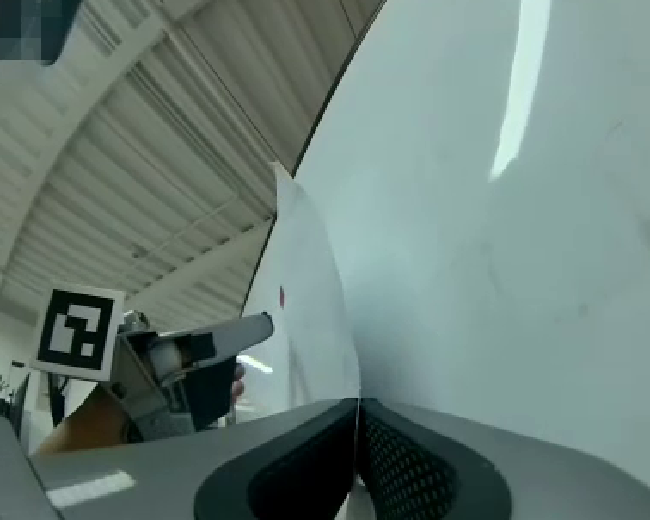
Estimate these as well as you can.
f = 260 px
Seen from the camera, point (217,59) lies at a depth of 1.093 metres.
From the viewpoint of this photo, point (198,164) is 1.556 metres away.
The camera is separated from point (177,248) by 2.127 metres.
Point (177,346) and point (291,457) sit about 0.147 metres from each other.
Depth-wise, point (220,97) exceeds point (291,457) by 1.187 metres.
